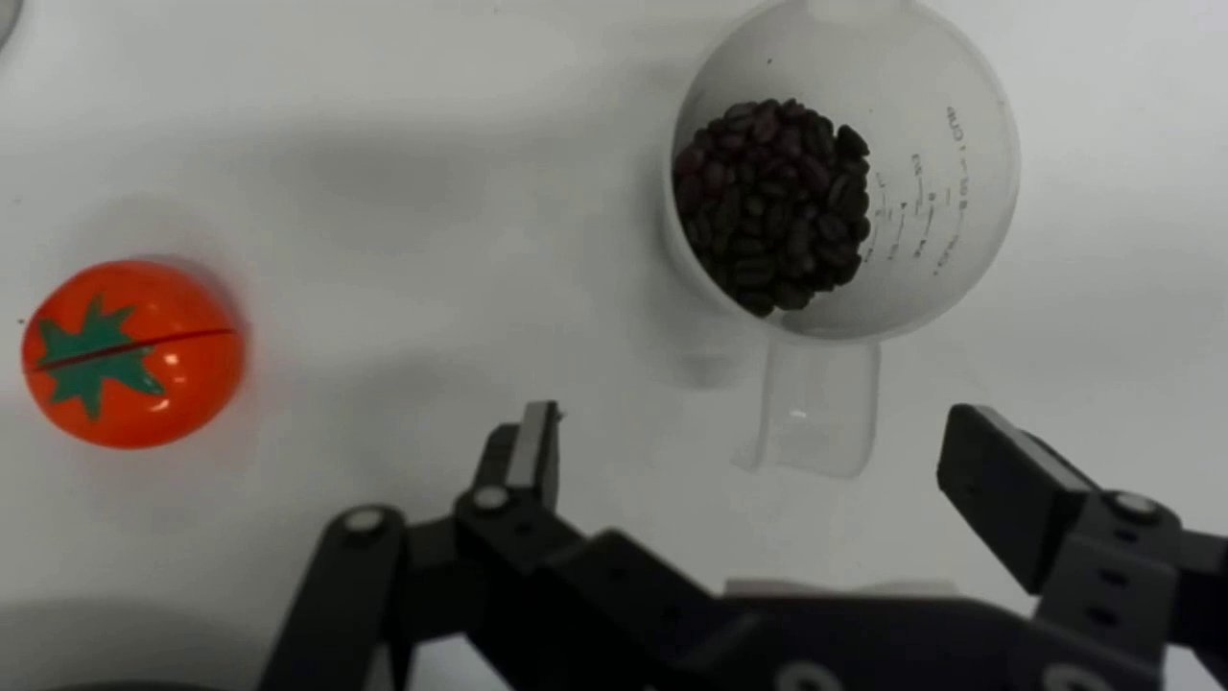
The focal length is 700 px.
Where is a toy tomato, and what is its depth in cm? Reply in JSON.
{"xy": [134, 342], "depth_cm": 21.7}
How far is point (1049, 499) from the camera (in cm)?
12.6
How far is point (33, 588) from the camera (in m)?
0.263
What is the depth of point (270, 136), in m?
0.257
